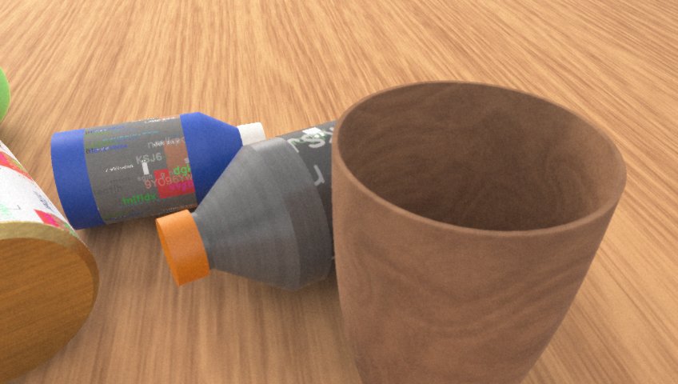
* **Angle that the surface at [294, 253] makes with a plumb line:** 11°
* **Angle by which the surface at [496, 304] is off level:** 89°
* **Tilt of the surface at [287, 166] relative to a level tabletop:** 16°
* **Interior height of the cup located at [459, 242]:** 4.2 inches
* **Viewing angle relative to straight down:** 53°
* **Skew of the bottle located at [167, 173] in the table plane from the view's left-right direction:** 19°
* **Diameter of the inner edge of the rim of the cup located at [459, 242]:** 3.1 inches
